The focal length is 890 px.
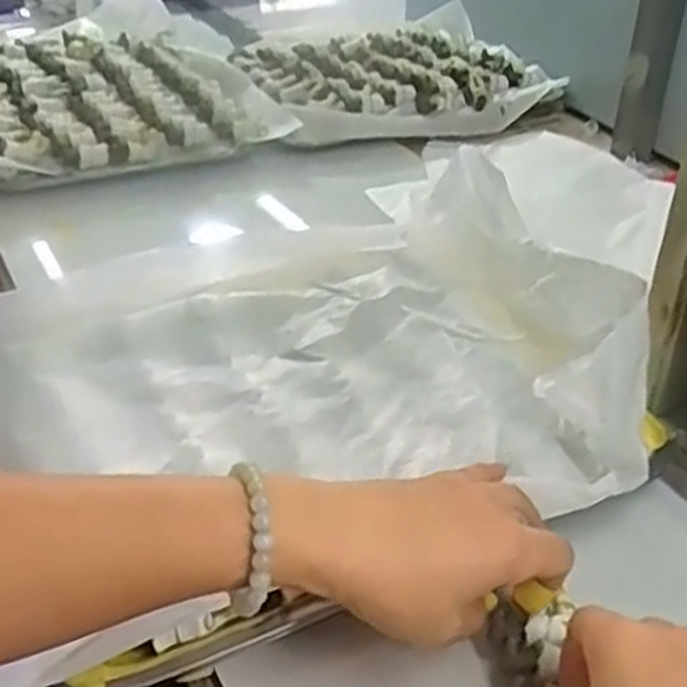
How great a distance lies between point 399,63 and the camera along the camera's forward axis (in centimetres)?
98.3

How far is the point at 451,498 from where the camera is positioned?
38.4 cm

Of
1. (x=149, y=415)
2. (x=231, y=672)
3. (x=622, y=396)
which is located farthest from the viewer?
(x=149, y=415)

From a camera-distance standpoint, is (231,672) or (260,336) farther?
(260,336)

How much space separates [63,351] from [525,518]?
30.1 cm

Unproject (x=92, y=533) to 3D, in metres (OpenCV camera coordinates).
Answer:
(-0.089, 0.067, 0.319)

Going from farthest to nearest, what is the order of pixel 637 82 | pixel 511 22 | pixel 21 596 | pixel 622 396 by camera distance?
1. pixel 511 22
2. pixel 637 82
3. pixel 622 396
4. pixel 21 596

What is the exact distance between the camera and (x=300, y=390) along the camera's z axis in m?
0.528

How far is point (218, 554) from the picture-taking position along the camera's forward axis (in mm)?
327

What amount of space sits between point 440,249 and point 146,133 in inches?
13.53

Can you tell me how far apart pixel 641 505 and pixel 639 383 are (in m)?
0.072

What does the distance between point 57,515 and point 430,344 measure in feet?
0.965

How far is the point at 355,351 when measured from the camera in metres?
0.556

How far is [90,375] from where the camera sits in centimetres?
53.0

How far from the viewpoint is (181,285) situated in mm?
598

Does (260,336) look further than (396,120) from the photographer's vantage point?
No

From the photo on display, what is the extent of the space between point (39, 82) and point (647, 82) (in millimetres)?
605

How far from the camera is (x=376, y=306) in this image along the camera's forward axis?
0.590 metres

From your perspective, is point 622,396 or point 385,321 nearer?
point 622,396

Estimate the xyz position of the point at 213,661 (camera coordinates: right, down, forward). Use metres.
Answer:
(-0.057, 0.140, 0.397)

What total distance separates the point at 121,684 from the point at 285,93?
655mm

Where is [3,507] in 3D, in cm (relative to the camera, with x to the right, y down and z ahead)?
(-11.9, 5.7, 31.6)

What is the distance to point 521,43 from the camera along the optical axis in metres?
1.186
